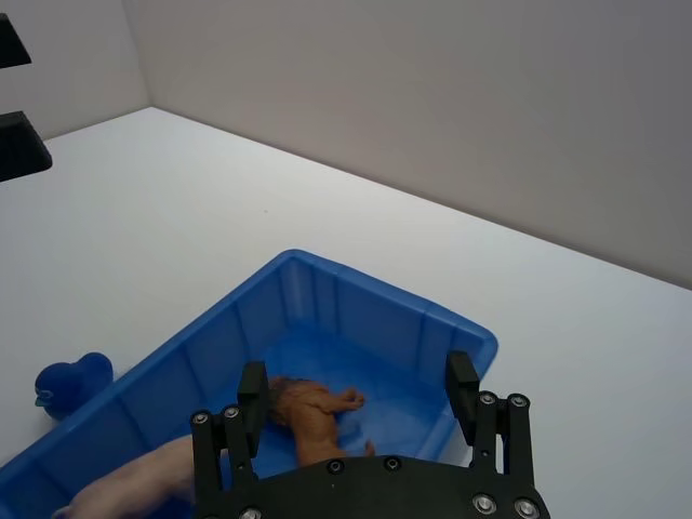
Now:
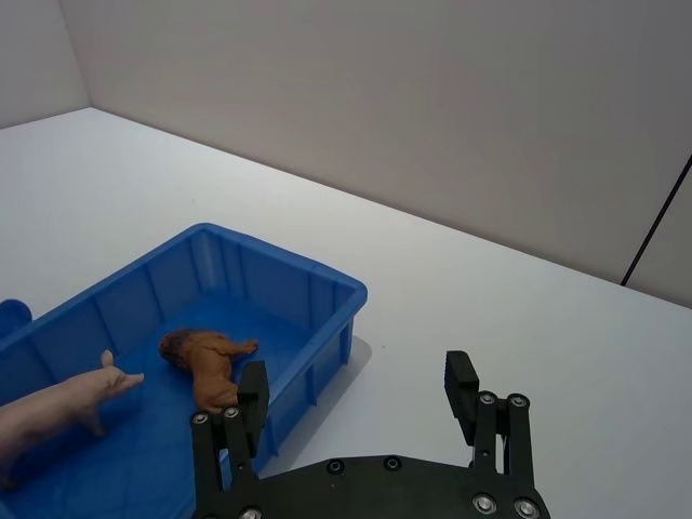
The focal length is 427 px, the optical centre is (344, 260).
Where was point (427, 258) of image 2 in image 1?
[536, 283]
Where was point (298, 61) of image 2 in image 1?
[382, 55]
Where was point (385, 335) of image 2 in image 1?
[502, 382]
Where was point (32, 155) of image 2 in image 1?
[99, 161]
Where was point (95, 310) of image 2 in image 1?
[184, 358]
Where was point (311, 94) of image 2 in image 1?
[395, 93]
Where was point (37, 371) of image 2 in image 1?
[126, 431]
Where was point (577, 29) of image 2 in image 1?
out of view
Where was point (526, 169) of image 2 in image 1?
[662, 180]
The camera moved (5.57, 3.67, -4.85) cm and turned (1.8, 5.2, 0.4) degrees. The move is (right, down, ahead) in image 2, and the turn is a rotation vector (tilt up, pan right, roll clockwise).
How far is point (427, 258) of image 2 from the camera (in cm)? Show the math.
In image 1: (536, 283)
Lens distortion: small
With the camera's turn undone = (536, 283) rotated by (-1.8, -5.2, -0.4) degrees = (492, 294)
Shift in x = 492 - 427 = 65 px
Pixels from centre = 492 - 344 = 148 px
Depth = (focal length * move right - pixels from centre * move ahead) / shift = (427 * 5.57 - 148 * (-4.85)) / 65 = (2378.39 - (-717.8)) / 65 = 3096.19 / 65 = 47.6 cm
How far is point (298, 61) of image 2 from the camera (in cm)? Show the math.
In image 1: (382, 55)
Lens distortion: small
With the camera's turn undone = (382, 55) rotated by (-1.8, -5.2, -0.4) degrees = (342, 72)
Shift in x = 342 - 298 = 44 px
Pixels from centre = 342 - 344 = -2 px
Depth = (focal length * move right - pixels from centre * move ahead) / shift = (427 * 5.57 - (-2) * (-4.85)) / 44 = (2378.39 - 9.7) / 44 = 2368.69 / 44 = 53.8 cm
